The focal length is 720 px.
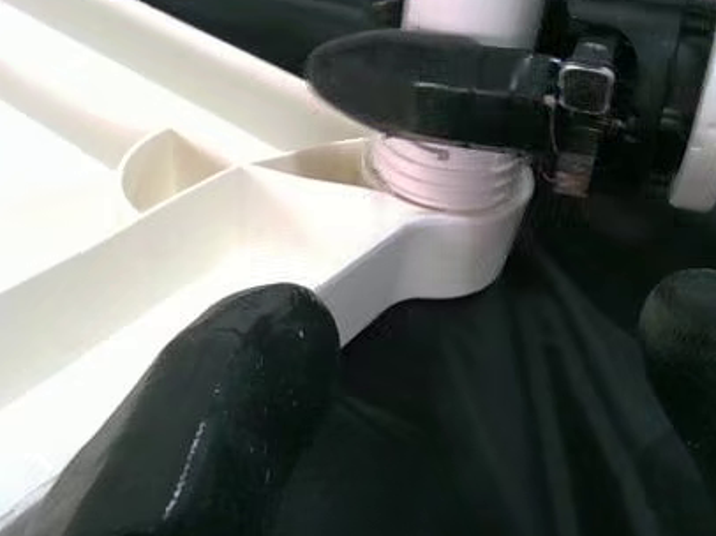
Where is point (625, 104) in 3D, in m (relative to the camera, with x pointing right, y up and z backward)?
(0.059, 0.036, -0.154)

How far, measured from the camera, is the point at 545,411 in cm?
17.6

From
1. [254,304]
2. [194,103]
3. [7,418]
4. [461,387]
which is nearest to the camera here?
[254,304]

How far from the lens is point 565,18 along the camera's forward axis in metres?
0.173

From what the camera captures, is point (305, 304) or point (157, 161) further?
point (157, 161)

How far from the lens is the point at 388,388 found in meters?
0.181

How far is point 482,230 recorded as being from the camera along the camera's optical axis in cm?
18.3

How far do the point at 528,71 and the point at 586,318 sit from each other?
0.083m

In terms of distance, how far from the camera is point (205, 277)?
17.7 centimetres

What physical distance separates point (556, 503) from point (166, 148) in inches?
5.50

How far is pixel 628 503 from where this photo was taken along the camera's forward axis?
157 mm

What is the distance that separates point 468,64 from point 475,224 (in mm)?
44

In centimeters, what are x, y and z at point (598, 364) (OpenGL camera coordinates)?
(6.5, -2.6, -18.9)

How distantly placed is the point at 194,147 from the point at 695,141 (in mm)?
132

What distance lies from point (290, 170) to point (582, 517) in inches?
4.45

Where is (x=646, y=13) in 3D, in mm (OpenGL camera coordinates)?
(62, 55, -149)

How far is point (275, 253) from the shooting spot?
184 millimetres

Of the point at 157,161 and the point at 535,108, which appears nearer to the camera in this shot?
the point at 535,108

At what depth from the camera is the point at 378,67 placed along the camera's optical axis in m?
0.159

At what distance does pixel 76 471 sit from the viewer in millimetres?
66

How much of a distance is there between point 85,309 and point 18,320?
14 millimetres

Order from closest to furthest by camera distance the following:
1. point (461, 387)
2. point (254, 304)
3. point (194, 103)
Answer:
1. point (254, 304)
2. point (461, 387)
3. point (194, 103)
